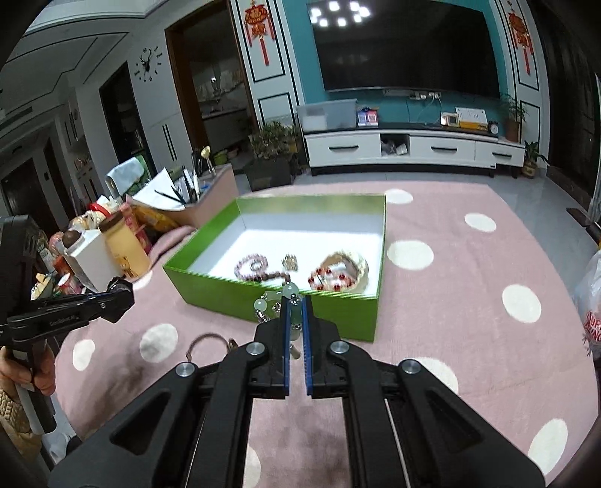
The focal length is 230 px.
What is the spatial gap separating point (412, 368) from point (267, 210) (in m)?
0.381

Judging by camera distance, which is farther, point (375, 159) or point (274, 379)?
point (375, 159)

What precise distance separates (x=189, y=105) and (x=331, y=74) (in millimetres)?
1656

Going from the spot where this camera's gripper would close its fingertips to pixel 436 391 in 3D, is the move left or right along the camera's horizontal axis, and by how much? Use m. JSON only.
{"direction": "right", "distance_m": 0.038}

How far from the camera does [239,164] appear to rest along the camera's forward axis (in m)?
2.916

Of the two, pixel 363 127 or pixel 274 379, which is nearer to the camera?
pixel 274 379

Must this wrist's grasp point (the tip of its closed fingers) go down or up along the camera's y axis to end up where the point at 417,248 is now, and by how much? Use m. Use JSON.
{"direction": "up", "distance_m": 0.029}

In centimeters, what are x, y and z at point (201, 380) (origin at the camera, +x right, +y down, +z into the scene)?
(-3.1, 4.4, 6.1)

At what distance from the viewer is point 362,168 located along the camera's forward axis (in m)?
1.787

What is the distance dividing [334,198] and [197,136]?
2.653 m

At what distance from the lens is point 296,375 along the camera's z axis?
0.204m

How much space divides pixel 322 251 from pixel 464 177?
1821 millimetres

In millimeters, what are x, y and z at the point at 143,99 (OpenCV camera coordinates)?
(-1982, -1861, 2036)

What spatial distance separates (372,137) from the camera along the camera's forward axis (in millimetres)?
1583

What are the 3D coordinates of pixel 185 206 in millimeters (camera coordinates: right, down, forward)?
(-258, -87, 487)

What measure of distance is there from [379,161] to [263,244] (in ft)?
5.252

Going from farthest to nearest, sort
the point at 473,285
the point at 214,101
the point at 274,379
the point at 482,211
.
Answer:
the point at 214,101 > the point at 482,211 > the point at 473,285 > the point at 274,379

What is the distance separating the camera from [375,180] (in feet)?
5.425

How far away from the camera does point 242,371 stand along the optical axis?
6.2 cm

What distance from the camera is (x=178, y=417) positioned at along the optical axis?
1.61 inches

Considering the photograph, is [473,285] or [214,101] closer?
[473,285]

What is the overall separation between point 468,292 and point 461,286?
0.042 feet

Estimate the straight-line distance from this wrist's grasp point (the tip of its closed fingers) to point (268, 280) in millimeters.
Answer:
203

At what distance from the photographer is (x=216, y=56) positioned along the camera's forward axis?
288.2 cm

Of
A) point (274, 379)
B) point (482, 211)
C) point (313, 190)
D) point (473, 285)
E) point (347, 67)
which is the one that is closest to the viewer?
point (274, 379)

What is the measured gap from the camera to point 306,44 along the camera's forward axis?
57.32 inches

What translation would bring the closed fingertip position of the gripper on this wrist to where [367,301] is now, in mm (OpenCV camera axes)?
(57, 11, 52)
